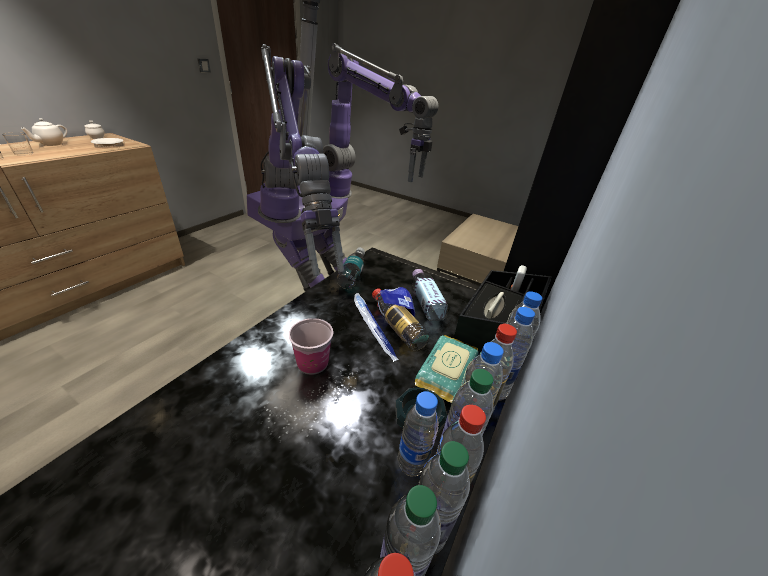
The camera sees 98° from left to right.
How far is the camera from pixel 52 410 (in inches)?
56.36

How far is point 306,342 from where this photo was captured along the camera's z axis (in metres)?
0.793

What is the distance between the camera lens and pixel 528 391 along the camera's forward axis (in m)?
0.447

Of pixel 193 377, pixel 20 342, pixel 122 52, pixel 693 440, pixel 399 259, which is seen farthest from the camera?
pixel 122 52

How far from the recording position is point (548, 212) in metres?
0.918

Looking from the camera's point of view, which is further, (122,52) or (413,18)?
(413,18)

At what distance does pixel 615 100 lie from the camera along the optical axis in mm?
742

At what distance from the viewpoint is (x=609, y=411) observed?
0.125 meters

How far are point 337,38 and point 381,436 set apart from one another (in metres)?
4.034

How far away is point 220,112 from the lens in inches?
105.64

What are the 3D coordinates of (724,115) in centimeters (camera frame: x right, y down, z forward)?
(13.6, -6.9, 13.4)

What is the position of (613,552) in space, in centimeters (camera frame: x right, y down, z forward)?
(5.7, 6.6, 8.3)

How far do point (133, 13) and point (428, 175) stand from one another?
8.535ft

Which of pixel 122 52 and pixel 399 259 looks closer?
pixel 399 259

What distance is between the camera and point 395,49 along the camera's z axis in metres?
3.219

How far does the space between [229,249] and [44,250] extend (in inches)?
42.57

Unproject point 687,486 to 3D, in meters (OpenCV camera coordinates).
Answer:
(0.061, 0.040, 0.067)

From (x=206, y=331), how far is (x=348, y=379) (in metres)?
1.463

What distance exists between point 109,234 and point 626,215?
8.032 ft

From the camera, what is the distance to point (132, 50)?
207.6cm

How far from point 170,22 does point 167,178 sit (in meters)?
1.000

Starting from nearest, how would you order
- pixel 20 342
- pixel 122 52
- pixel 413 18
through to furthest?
1. pixel 20 342
2. pixel 122 52
3. pixel 413 18
